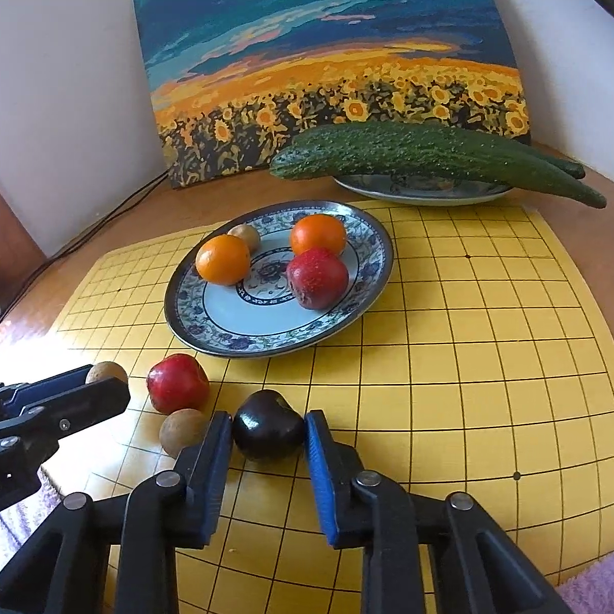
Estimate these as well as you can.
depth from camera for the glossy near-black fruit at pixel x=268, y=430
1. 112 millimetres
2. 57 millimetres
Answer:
1
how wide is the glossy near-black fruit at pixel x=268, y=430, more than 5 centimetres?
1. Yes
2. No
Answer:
2
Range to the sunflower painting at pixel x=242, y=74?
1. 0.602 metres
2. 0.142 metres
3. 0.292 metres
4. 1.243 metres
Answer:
3
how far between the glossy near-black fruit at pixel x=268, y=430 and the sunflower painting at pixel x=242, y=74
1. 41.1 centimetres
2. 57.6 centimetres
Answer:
1
